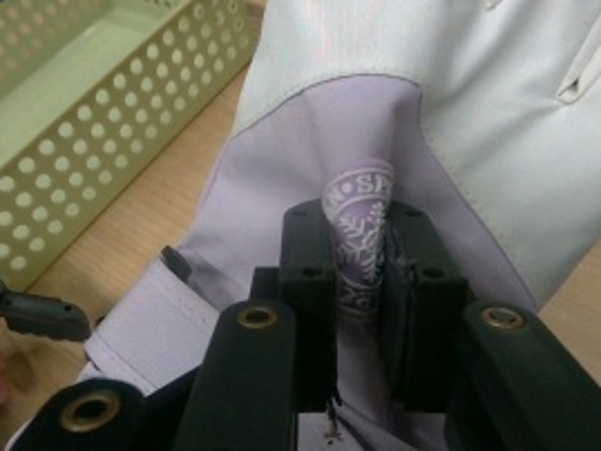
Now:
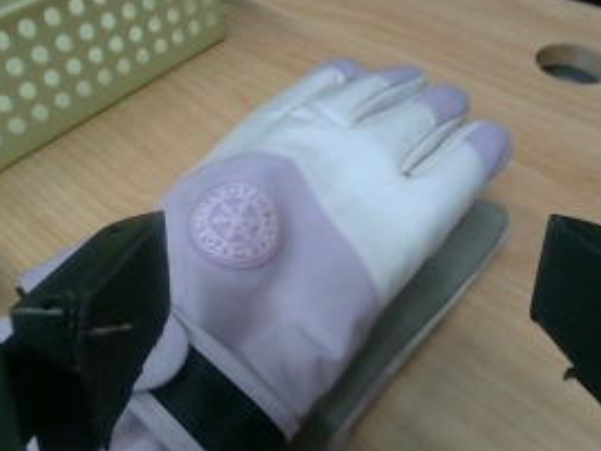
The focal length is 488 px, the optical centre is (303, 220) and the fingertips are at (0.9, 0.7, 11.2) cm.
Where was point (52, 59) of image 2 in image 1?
[123, 115]
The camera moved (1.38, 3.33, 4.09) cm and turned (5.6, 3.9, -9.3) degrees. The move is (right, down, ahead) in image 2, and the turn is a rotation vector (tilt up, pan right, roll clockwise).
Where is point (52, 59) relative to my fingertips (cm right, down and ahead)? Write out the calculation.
In image 1: (123, 115)
Lens distortion: small
With the camera's turn undone = (123, 115) rotated by (-5.6, -3.9, 9.3) degrees = (104, 131)
Parallax in y = 131 - 59 = 72 px
Pixels from centre = 131 - 220 = -89 px
Depth = (focal length · move down - pixels from centre · move ahead) / parallax = (488 · 3.33 - (-89) · 4.09) / 72 = (1625.04 - (-364.01)) / 72 = 1989.05 / 72 = 27.6 cm
Right of the camera = (x - centre x) · depth / focal length = (52 - 303) · 27.6 / 488 = -14.2 cm
Down from the camera = (y - centre y) · depth / focal length = (59 - 220) · 27.6 / 488 = -9.1 cm
From the fingertips = (right, down, depth) - fingertips = (-14.2, -9.1, 27.6) - (0.9, 0.7, 11.2) = (-15.1, -9.8, 16.4) cm
Would closing now pinch that exact spot? no
